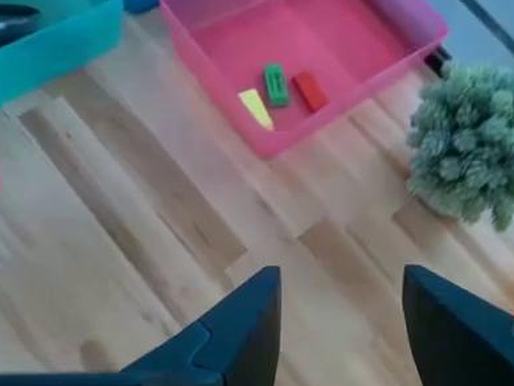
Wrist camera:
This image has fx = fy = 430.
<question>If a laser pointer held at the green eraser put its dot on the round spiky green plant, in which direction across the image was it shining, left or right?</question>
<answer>right</answer>
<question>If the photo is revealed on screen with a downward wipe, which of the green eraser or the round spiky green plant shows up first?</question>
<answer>the green eraser</answer>
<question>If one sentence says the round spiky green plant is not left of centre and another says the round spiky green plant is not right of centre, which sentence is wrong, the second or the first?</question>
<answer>the second</answer>
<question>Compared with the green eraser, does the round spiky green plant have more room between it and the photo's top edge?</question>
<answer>yes</answer>
